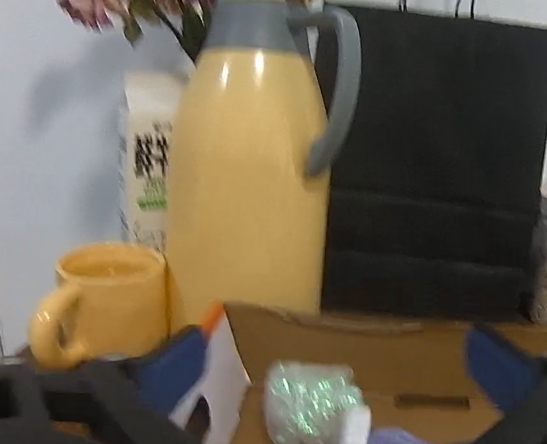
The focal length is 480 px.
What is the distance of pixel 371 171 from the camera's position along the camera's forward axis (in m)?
0.487

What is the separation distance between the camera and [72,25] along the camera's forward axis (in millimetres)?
628

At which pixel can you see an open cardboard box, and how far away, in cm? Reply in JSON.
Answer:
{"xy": [404, 336], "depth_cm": 32.2}

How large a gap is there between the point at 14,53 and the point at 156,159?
427 millimetres

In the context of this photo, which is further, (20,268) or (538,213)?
(20,268)

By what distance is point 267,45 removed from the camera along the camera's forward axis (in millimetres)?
352

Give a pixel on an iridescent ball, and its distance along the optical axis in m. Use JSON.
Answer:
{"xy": [306, 399], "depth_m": 0.260}

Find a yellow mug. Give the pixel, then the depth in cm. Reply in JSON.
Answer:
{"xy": [112, 305], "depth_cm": 35.3}

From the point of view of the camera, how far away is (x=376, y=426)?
307 millimetres

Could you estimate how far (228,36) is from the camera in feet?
1.171

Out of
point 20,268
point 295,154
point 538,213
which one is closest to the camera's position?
point 295,154

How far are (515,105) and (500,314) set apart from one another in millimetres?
228

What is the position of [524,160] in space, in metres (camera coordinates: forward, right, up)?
(0.438, 0.256, 0.063)

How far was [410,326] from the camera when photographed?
319 millimetres

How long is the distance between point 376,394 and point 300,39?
0.925 ft

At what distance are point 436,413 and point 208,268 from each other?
206 millimetres

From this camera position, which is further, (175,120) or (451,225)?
(451,225)

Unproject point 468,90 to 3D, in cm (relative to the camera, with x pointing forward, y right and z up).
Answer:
(44.4, 19.6, 13.5)

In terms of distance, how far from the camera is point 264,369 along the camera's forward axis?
1.123ft

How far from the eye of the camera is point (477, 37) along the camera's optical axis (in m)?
0.430

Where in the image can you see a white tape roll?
(353, 432)
